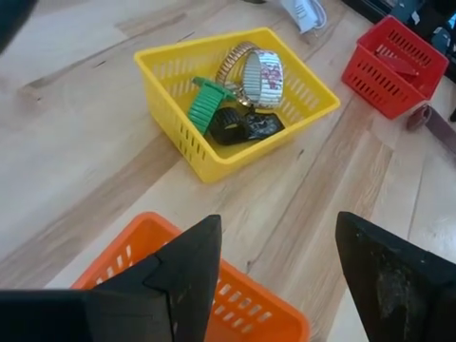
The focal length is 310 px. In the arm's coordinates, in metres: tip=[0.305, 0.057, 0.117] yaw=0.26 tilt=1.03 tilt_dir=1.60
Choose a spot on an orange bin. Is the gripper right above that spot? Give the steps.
Orange bin: pixel (254, 317)
Going straight down, the gripper lands at: (202, 309)
Gap right in the picture ≈ 0.024 m
Gap up in the picture ≈ -0.011 m
Picture right, in the arm's axes = (cos(yaw), sin(yaw)) = (cos(0.26), sin(0.26)) = (0.966, 0.257)
Picture up, in the arm's axes = (-sin(yaw), cos(yaw)) = (-0.257, 0.966)
Move = gap right × picture right + gap up × picture up = 0.024 × (0.966, 0.257) + (-0.011) × (-0.257, 0.966) = (0.026, -0.004) m
New position = tip + move = (0.305, 0.057) + (0.026, -0.004) = (0.331, 0.053) m
Distance to move = √(0.026² + (-0.004)²) = 0.026 m
Lined up (within 0.02 m)? 0.026 ≥ 0.02, so no
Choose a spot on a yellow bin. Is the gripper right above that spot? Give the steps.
Yellow bin: pixel (171, 63)
Going straight down, the gripper lands at: (202, 309)
Gap right in the picture ≈ -0.057 m
Gap up in the picture ≈ 0.175 m
Picture right, in the arm's axes = (cos(yaw), sin(yaw)) = (cos(0.26), sin(0.26)) = (0.966, 0.257)
Picture up, in the arm's axes = (-sin(yaw), cos(yaw)) = (-0.257, 0.966)
Move = gap right × picture right + gap up × picture up = -0.057 × (0.966, 0.257) + 0.175 × (-0.257, 0.966) = (-0.100, 0.154) m
New position = tip + move = (0.305, 0.057) + (-0.100, 0.154) = (0.205, 0.211) m
Distance to move = √((-0.100)² + 0.154²) = 0.184 m
Lined up (within 0.02 m)? 0.184 ≥ 0.02, so no
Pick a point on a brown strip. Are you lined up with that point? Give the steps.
Brown strip: pixel (26, 271)
Going straight down, the gripper lands at: (202, 309)
Gap right in the picture ≈ -0.108 m
Gap up in the picture ≈ 0.011 m
Picture right, in the arm's axes = (cos(yaw), sin(yaw)) = (cos(0.26), sin(0.26)) = (0.966, 0.257)
Picture up, in the arm's axes = (-sin(yaw), cos(yaw)) = (-0.257, 0.966)
Move = gap right × picture right + gap up × picture up = -0.108 × (0.966, 0.257) + 0.011 × (-0.257, 0.966) = (-0.107, -0.017) m
New position = tip + move = (0.305, 0.057) + (-0.107, -0.017) = (0.198, 0.040) m
Distance to move = √((-0.107)² + (-0.017)²) = 0.108 m
Lined up (within 0.02 m)? 0.108 ≥ 0.02, so no
